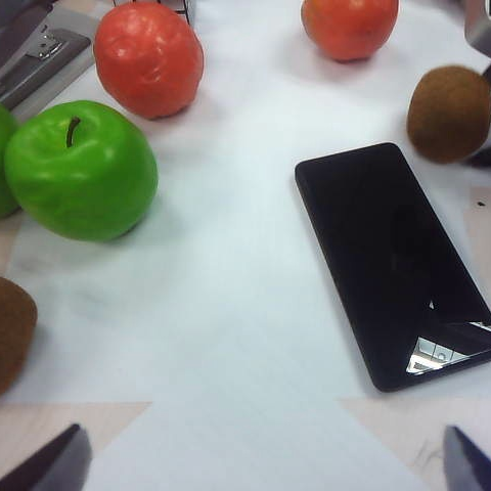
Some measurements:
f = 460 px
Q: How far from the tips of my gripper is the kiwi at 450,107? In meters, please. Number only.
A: 0.273
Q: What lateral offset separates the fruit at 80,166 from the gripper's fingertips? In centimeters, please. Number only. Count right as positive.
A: -11.4
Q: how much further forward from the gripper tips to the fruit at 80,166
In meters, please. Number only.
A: 0.173
